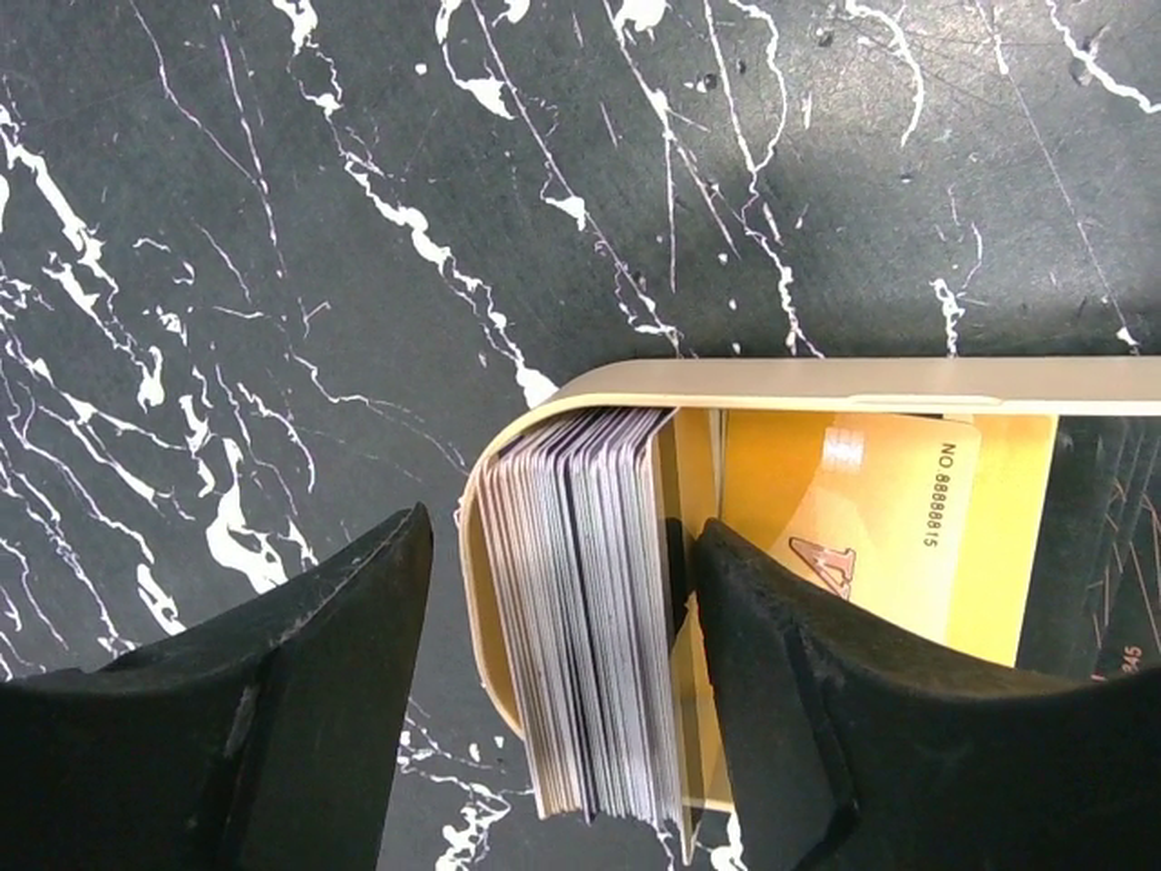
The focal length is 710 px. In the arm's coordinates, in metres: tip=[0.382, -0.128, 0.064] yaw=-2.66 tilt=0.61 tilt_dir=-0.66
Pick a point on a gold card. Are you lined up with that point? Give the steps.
Gold card: at (871, 527)
Spot straight below the gripper: (558, 530)
Error right in the picture ≈ 0.065 m
Error up in the picture ≈ -0.005 m
Picture right, in the arm's axes = (cos(yaw), sin(yaw)) = (cos(-2.66), sin(-2.66)) = (-0.886, -0.463)
Picture up, in the arm's axes = (-sin(yaw), cos(yaw)) = (0.463, -0.886)
Move = error right * picture right + error up * picture up = 0.065 * (-0.886, -0.463) + (-0.005) * (0.463, -0.886) = (-0.060, -0.026) m
New position = tip + move = (0.382, -0.128) + (-0.060, -0.026) = (0.322, -0.154) m
Length of the move = sqrt((-0.060)^2 + (-0.026)^2) = 0.065 m
Lined up (within 0.02 m)? 0.065 >= 0.02, so no
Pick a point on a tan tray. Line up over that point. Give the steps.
Tan tray: at (817, 381)
Spot straight below the gripper: (558, 530)
Error right in the picture ≈ 0.048 m
Error up in the picture ≈ 0.034 m
Picture right, in the arm's axes = (cos(yaw), sin(yaw)) = (cos(-2.66), sin(-2.66)) = (-0.886, -0.463)
Picture up, in the arm's axes = (-sin(yaw), cos(yaw)) = (0.463, -0.886)
Move = error right * picture right + error up * picture up = 0.048 * (-0.886, -0.463) + 0.034 * (0.463, -0.886) = (-0.027, -0.052) m
New position = tip + move = (0.382, -0.128) + (-0.027, -0.052) = (0.355, -0.180) m
Length of the move = sqrt((-0.027)^2 + (-0.052)^2) = 0.059 m
Lined up to begin with (within 0.02 m)? 0.059 >= 0.02, so no
